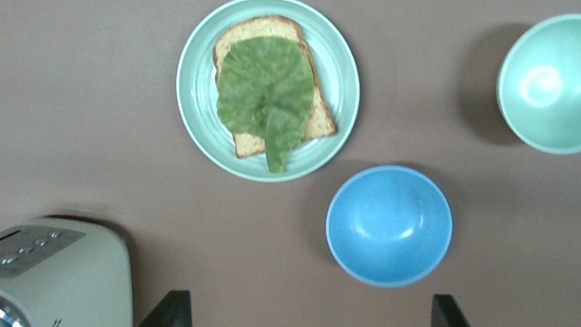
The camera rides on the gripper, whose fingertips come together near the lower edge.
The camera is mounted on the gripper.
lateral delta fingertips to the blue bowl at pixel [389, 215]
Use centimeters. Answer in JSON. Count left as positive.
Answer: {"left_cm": -7.1}
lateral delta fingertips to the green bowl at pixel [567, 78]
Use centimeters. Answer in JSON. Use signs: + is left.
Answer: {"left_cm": -25.7}
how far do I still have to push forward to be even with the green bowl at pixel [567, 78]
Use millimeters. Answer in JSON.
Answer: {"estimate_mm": 284}
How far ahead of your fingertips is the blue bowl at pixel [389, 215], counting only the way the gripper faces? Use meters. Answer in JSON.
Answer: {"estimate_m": 0.315}
